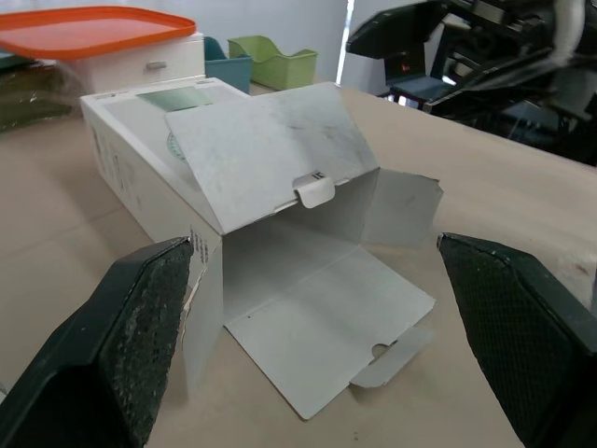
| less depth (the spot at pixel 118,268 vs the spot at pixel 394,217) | spot at pixel 118,268 |
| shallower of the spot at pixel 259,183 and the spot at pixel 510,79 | spot at pixel 510,79 |
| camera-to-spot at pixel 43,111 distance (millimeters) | 476 |
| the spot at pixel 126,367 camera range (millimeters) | 61 |
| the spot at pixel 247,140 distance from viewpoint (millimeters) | 249 |
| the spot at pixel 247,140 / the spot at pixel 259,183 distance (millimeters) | 33 |
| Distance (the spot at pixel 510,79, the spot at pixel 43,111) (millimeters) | 538 |
